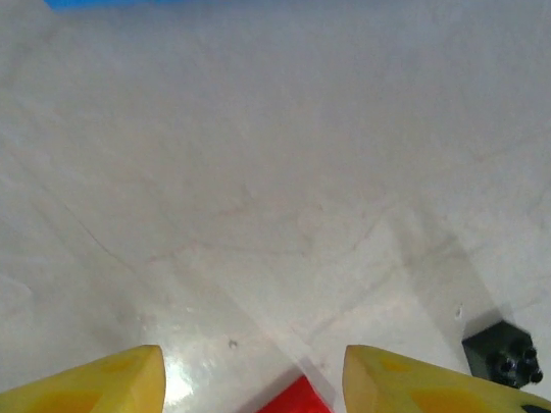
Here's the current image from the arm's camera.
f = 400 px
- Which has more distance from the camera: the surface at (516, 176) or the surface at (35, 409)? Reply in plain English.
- For the surface at (35, 409) versus the surface at (516, 176), the deeper object is the surface at (516, 176).
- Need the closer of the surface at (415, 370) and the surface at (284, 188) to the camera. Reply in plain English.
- Looking at the surface at (415, 370) and the surface at (284, 188), what sits nearer the lens is the surface at (415, 370).
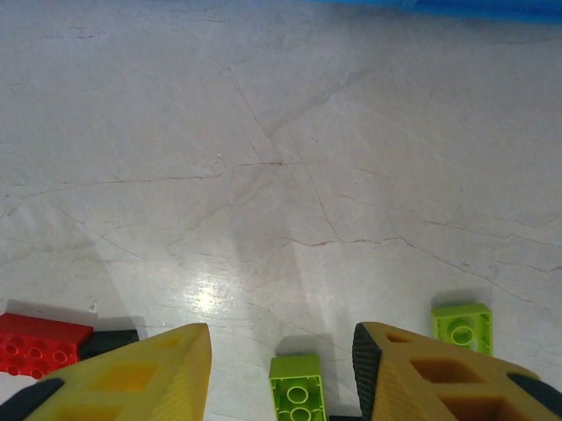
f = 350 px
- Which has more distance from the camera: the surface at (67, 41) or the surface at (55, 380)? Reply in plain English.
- For the surface at (55, 380) versus the surface at (67, 41), the deeper object is the surface at (67, 41).
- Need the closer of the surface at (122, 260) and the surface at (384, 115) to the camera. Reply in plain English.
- Looking at the surface at (122, 260) and the surface at (384, 115), what sits nearer the lens is the surface at (384, 115).
